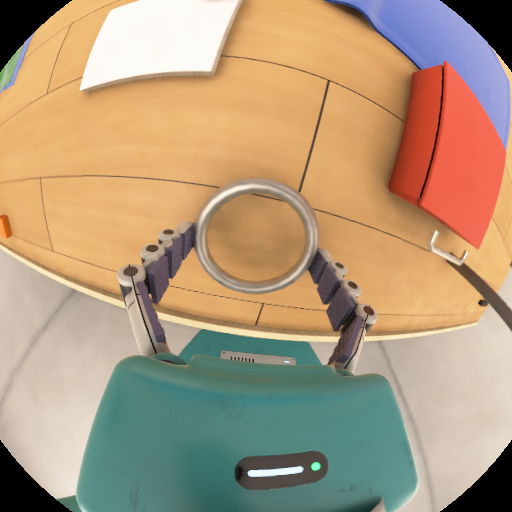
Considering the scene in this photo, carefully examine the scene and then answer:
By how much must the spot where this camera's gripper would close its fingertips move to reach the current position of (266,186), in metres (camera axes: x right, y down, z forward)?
(0.008, -0.042, -0.029)

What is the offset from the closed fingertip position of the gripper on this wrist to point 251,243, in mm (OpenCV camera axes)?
(-4, -9, 45)

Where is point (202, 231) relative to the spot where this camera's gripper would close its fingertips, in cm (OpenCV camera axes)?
(-3.9, -1.4, -1.2)

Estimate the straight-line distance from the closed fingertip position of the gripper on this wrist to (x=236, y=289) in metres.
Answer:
0.040

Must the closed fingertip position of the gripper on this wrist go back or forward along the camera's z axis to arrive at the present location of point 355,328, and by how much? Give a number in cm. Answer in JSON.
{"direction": "back", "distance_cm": 7.0}

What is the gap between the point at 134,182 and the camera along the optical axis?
15.7cm

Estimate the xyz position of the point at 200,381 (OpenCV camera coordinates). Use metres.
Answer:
(-0.012, 0.028, 0.035)

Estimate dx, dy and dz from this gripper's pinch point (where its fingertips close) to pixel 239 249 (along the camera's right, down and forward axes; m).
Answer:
(-0.016, -0.003, 0.048)

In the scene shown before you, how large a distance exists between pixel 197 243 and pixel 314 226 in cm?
9.0

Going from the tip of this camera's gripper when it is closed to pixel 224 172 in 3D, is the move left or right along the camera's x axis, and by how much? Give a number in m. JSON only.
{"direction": "left", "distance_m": 0.027}

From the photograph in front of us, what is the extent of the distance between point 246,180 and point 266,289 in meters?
0.092

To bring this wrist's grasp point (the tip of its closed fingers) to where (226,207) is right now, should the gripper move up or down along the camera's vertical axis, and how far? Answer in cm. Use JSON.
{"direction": "up", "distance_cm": 4.2}

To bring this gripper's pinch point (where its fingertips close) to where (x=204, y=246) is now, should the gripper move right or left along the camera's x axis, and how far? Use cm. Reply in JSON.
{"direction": "left", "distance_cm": 3.9}

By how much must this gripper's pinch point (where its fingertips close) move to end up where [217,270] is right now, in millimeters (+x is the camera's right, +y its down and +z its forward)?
(-31, 16, 7)

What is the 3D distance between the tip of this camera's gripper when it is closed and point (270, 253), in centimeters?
5.4

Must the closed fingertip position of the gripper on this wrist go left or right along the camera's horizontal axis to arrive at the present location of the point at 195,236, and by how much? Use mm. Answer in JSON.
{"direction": "left", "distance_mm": 45}

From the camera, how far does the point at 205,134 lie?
14.0 centimetres

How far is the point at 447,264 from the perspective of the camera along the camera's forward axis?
0.214m

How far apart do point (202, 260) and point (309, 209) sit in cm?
9.2

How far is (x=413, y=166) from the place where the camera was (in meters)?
0.117
